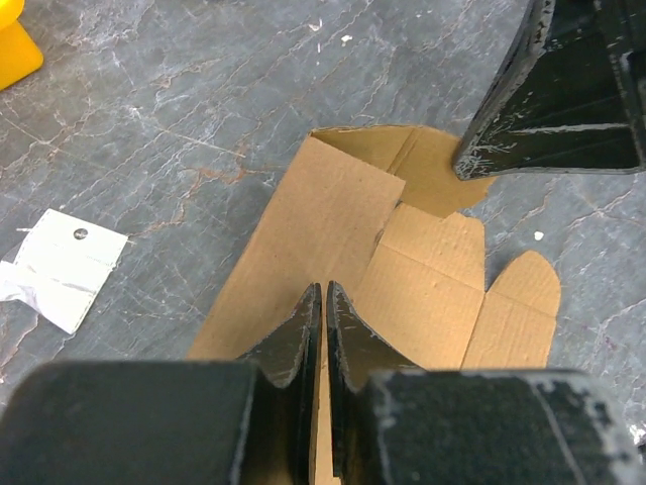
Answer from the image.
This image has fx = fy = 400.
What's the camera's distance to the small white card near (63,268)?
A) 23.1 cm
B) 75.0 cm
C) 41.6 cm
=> A) 23.1 cm
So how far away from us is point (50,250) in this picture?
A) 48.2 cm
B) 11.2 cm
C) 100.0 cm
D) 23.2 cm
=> D) 23.2 cm
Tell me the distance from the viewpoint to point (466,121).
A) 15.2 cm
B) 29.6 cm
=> B) 29.6 cm
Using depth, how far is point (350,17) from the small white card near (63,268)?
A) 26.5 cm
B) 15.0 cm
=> A) 26.5 cm
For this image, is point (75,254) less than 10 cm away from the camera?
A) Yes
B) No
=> B) No
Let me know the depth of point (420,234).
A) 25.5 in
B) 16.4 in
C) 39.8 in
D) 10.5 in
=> D) 10.5 in
